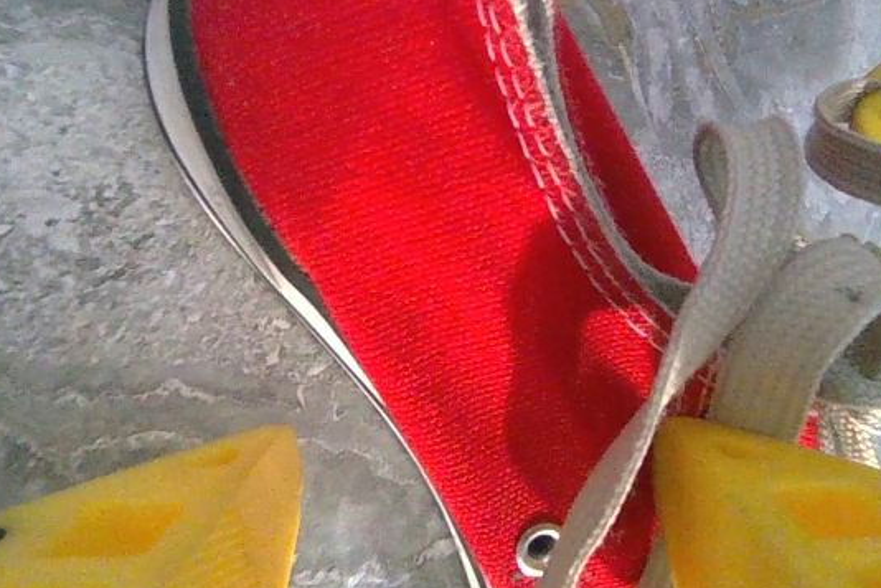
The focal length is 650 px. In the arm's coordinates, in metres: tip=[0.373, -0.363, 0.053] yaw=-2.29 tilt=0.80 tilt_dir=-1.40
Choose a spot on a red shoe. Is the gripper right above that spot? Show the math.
Red shoe: at (386, 119)
Where the gripper would land: (374, 421)
Error right in the image ≈ -0.019 m
Error up in the image ≈ 0.044 m
Image right, in the arm's axes = (cos(yaw), sin(yaw)) = (cos(-2.29), sin(-2.29)) = (-0.659, -0.752)
Image up, in the arm's axes = (-sin(yaw), cos(yaw)) = (0.752, -0.659)
Move = error right × image right + error up × image up = -0.019 × (-0.659, -0.752) + 0.044 × (0.752, -0.659) = (0.046, -0.015) m
Target = tip + move = (0.373, -0.363) + (0.046, -0.015) = (0.419, -0.378) m
Distance to move = √(0.046² + (-0.015)²) = 0.048 m
Lined up (within 0.02 m)? 0.048 ≥ 0.02, so no
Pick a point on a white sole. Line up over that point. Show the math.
White sole: at (164, 80)
Where the gripper would land: (374, 421)
Error right in the image ≈ -0.041 m
Error up in the image ≈ 0.057 m
Image right, in the arm's axes = (cos(yaw), sin(yaw)) = (cos(-2.29), sin(-2.29)) = (-0.659, -0.752)
Image up, in the arm's axes = (-sin(yaw), cos(yaw)) = (0.752, -0.659)
Move = error right × image right + error up × image up = -0.041 × (-0.659, -0.752) + 0.057 × (0.752, -0.659) = (0.070, -0.007) m
Target = tip + move = (0.373, -0.363) + (0.070, -0.007) = (0.443, -0.370) m
Distance to move = √(0.070² + (-0.007)²) = 0.070 m
Lined up before the move (within 0.02 m)? 0.070 ≥ 0.02, so no
